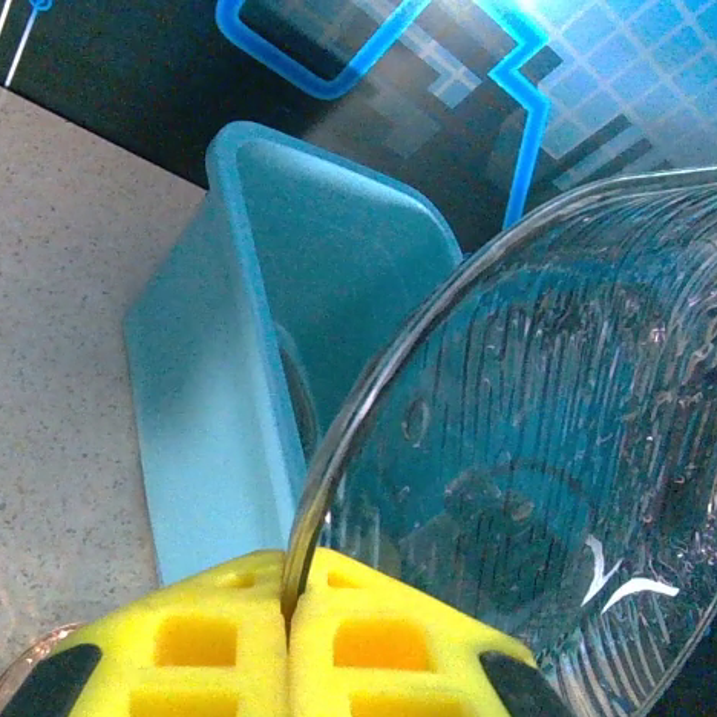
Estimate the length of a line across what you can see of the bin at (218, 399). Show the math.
Physical span ≈ 27.8 cm
Edge pixels: (147, 508), (357, 166)
Span in the image = √((357 − 147)² + (508 − 166)²) = 401 px
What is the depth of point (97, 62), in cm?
48.8
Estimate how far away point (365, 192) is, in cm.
43.2
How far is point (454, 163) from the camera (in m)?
0.584
